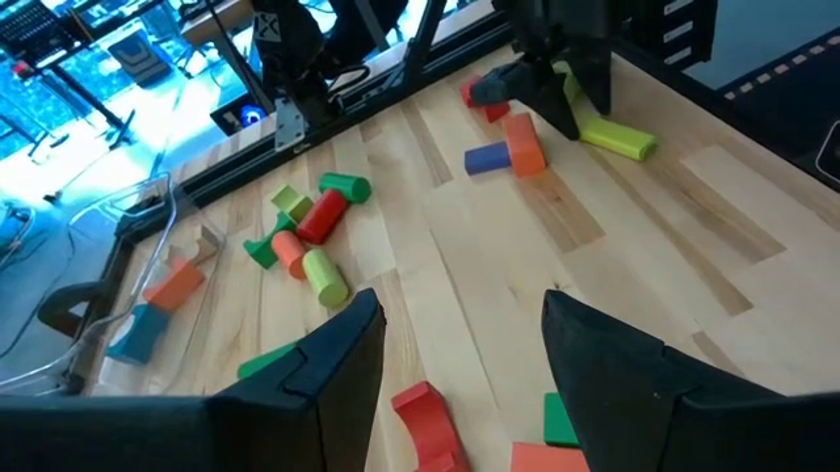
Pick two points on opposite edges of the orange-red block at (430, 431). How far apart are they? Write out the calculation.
Actual span ≈ 3.0 cm
Edges: (412, 439), (453, 423)
Span in pixels = √((453 − 412)² + (439 − 423)²) = 44 px
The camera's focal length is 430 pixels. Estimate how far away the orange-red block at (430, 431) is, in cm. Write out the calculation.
Distance = focal length × actual span / span in pixels = 430 × 3.0 / 44 = 29.3 cm
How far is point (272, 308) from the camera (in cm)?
44.4
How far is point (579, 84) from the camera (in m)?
0.423
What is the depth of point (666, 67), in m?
0.435
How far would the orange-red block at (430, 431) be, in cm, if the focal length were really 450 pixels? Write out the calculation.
Distance = focal length × actual span / span in pixels = 450 × 3.0 / 44 = 30.7 cm
